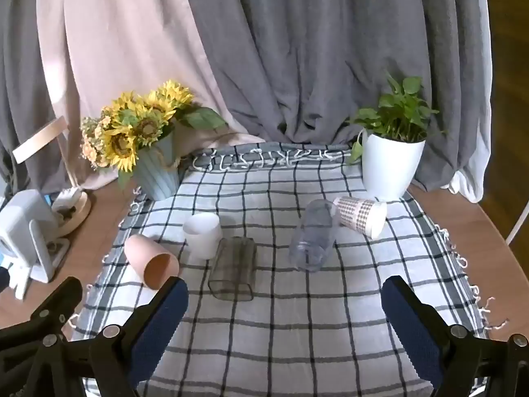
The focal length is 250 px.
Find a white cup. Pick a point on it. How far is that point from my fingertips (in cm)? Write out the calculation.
Where the fingertips would meet: at (286, 277), depth ≈ 12.9 cm
White cup: at (209, 236), depth ≈ 40.4 cm
Forward = object depth − fingertip depth = 40.4 − 12.9 = 27.5 cm
Right of the fingertips ≈ -12.5 cm
Down from the fingertips ≈ 1.0 cm
Straight-line distance = √(forward² + right² + down²) = √(27.5² + (-12.5)² + 1.0²) = 30.2 cm
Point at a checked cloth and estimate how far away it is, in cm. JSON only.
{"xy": [311, 353], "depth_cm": 30.4}
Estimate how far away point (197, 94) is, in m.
0.558
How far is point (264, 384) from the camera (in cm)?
27.1
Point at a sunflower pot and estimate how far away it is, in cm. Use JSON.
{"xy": [157, 166], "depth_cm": 51.9}
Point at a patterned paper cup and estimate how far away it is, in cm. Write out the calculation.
Position in the image: (365, 217)
Edges: (356, 231), (361, 199)
Size in the image = √((361 − 356)² + (231 − 199)²) = 32 px
Actual size ≈ 5.9 cm
Distance = focal length × actual size / size in the image = 250 × 5.9 / 32 = 46.1 cm
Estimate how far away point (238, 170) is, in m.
0.665
